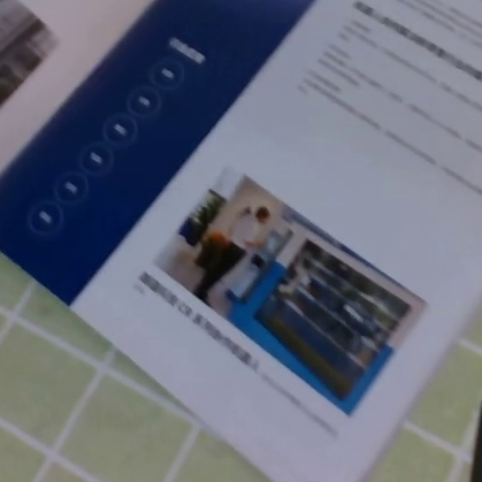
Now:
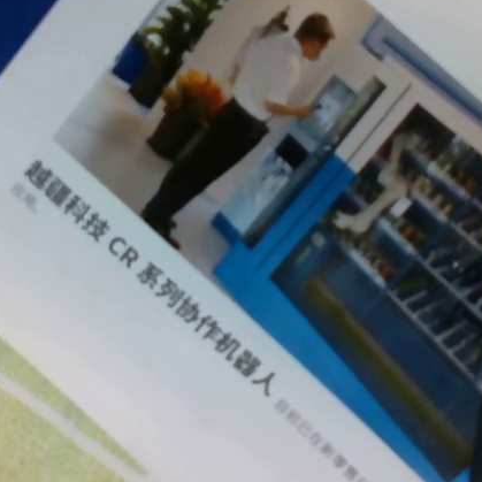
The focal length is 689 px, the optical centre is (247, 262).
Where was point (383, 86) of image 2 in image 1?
[292, 233]
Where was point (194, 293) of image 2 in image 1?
[219, 327]
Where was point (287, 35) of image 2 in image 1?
[251, 215]
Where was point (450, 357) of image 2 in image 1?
[335, 344]
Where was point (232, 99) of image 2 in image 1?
[231, 241]
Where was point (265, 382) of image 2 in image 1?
[254, 366]
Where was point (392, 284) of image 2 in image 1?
[306, 314]
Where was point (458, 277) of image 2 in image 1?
[333, 308]
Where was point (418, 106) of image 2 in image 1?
[307, 240]
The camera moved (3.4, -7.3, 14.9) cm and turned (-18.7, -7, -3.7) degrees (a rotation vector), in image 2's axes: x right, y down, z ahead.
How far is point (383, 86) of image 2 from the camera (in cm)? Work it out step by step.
Match in image 1: (292, 233)
Lens distortion: small
Without the rotation = (292, 233) rotated by (18.7, 7, 3.7) degrees = (394, 0)
Disparity in y = 0 - 86 = -86 px
Pixels from centre = 0 - 262 = -262 px
Depth = (focal length * move down - pixels from centre * move ahead) / disparity = (689 * (-7.3) - (-262) * 14.9) / (-86) = (-5029.7 - (-3903.8)) / (-86) = -1125.9 / (-86) = 13.1 cm
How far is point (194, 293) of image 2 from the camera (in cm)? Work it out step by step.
Match in image 1: (219, 327)
Lens distortion: small
Without the rotation = (219, 327) rotated by (18.7, 7, 3.7) degrees = (308, 100)
Disparity in y = 100 - 293 = -193 px
Pixels from centre = 100 - 262 = -162 px
Depth = (focal length * move down - pixels from centre * move ahead) / disparity = (689 * (-7.3) - (-162) * 14.9) / (-193) = (-5029.7 - (-2413.8)) / (-193) = -2615.9 / (-193) = 13.6 cm
